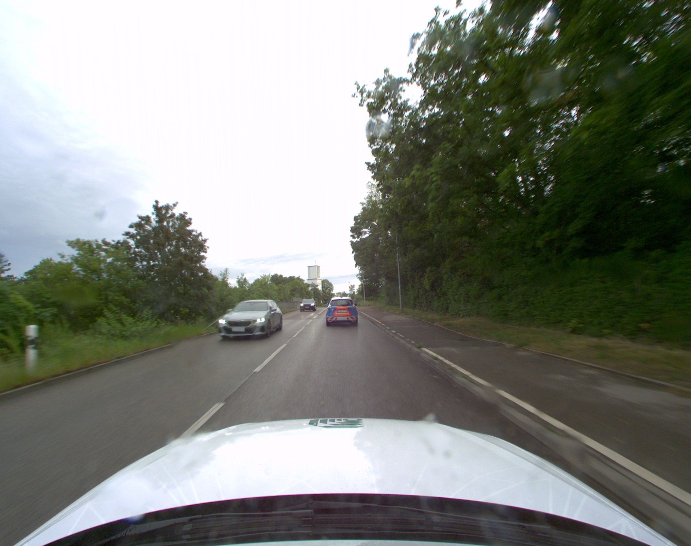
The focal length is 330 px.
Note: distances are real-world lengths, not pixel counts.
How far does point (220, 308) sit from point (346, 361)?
16.1 meters

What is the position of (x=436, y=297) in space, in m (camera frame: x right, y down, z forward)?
(5.68, 1.55, 20.97)

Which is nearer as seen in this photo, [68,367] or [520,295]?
[68,367]

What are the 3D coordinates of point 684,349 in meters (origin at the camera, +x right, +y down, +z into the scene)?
(6.30, 1.43, 6.33)

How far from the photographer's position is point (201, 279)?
16.6m

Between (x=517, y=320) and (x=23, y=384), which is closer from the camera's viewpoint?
(x=23, y=384)

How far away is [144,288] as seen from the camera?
1437 cm

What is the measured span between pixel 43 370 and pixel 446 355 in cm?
855

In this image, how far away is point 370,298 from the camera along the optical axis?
207 feet

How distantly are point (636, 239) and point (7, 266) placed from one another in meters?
62.8

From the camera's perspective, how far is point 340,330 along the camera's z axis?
48.0 feet

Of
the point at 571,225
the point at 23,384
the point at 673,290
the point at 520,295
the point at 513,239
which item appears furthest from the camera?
the point at 513,239

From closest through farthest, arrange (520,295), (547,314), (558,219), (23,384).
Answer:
(23,384) → (547,314) → (520,295) → (558,219)

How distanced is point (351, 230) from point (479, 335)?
31538mm

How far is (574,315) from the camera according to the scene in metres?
9.28

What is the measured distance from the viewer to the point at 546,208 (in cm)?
1024

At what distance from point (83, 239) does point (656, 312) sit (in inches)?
747

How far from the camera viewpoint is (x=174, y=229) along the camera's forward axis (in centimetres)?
1564

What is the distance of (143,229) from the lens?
1583cm

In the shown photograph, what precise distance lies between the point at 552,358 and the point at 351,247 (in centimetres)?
3515

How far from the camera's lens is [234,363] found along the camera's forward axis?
7659mm

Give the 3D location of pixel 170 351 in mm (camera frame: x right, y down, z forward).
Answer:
(-5314, 2359, 9588)

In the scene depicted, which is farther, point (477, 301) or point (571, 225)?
point (477, 301)
